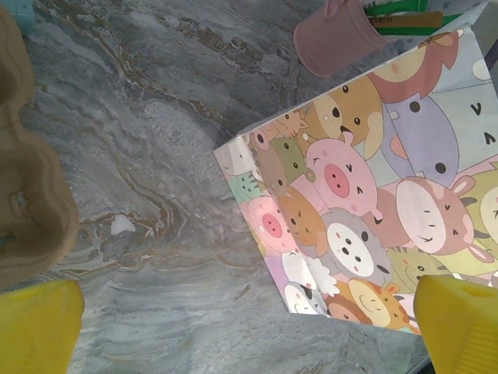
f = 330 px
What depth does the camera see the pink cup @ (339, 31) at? It's 16.8in away.
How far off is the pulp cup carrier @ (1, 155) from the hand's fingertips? About 9.0in from the pulp cup carrier @ (1, 155).
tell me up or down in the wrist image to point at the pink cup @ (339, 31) Camera frame says up.
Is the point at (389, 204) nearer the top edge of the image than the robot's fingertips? Yes.
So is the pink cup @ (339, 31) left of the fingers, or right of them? Right, no doubt.
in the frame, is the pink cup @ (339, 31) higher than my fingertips Yes.
